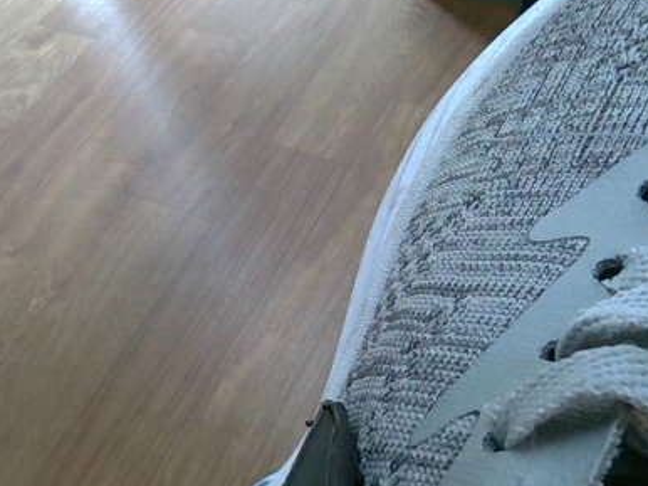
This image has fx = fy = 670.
How far off is the spot at pixel [19, 322] from whoever took this picture? Measure in inches. Format: JSON
=> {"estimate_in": 25.8}
How far from the camera would you say the spot at pixel [403, 271] is? Measure in inches. Format: JSON
=> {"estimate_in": 4.3}
I'd like the distance from the camera to the spot at pixel [153, 382]. Measure in inches. Format: JSON
=> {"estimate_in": 23.9}
